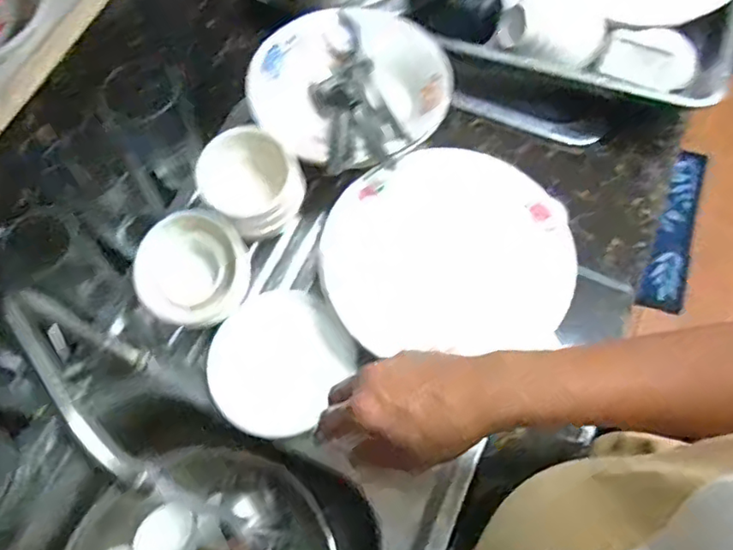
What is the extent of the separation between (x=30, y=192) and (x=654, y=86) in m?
0.663

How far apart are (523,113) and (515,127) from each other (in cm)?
1.8

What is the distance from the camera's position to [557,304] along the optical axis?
581 millimetres

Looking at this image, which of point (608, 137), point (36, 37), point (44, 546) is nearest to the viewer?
point (36, 37)

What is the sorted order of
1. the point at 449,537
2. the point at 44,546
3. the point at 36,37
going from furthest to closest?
the point at 44,546
the point at 449,537
the point at 36,37

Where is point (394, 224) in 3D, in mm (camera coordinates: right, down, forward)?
(29, -54, 630)

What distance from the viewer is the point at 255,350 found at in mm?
621

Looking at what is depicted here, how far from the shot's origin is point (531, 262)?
0.599 meters

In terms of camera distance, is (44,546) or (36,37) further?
(44,546)

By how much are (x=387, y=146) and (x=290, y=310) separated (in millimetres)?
203

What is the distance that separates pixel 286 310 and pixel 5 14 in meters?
0.370

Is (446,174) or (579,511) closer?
(579,511)

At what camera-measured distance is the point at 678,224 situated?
1.542m

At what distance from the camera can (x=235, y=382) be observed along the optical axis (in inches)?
23.88

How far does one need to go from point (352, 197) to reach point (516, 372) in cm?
28.8

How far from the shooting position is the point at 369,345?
571mm

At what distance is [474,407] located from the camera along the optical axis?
413 mm

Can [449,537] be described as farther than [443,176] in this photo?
No

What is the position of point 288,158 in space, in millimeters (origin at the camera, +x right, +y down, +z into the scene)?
(-82, -122, 621)

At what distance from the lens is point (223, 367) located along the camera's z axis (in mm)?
610

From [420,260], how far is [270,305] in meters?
0.167

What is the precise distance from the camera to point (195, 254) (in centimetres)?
61.3

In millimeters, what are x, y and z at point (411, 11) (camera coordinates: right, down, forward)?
(54, -316, 713)
